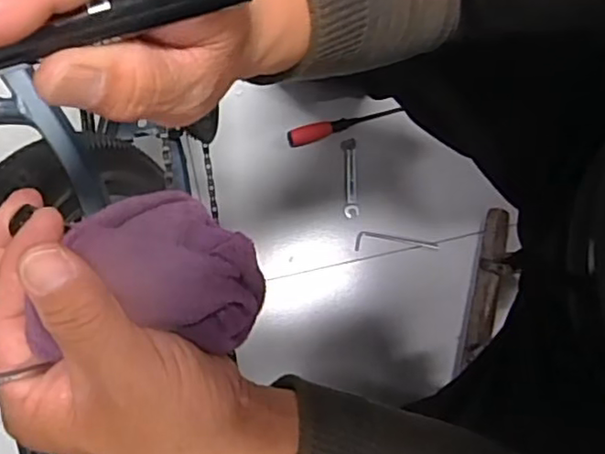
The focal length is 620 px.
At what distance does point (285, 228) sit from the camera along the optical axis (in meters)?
0.919

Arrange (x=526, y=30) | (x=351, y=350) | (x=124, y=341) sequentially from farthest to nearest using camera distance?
(x=351, y=350) → (x=526, y=30) → (x=124, y=341)

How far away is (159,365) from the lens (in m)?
0.235

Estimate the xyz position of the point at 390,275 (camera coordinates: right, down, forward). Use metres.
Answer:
(0.128, 0.070, 0.914)

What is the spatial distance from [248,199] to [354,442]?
0.633 metres

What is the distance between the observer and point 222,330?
0.941ft

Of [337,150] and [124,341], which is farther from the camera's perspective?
[337,150]

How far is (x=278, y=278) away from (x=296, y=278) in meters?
0.025

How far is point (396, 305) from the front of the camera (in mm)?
902

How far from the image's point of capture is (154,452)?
0.241 m

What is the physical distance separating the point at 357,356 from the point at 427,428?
52.6 cm

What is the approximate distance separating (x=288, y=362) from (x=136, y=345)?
2.158 feet

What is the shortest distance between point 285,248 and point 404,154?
0.759ft

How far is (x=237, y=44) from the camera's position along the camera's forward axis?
22.1 centimetres

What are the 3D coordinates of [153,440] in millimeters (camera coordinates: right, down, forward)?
(-57, 82, 237)

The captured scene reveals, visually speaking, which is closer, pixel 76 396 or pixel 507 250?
pixel 76 396

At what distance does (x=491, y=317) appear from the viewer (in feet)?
2.903

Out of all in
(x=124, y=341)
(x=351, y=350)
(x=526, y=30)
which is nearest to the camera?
(x=124, y=341)

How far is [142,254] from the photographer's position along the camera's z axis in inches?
9.73

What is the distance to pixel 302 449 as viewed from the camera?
0.927 feet

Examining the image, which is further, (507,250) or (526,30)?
(507,250)

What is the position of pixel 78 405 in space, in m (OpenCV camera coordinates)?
(-0.084, 0.067, 0.232)

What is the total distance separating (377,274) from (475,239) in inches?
5.98
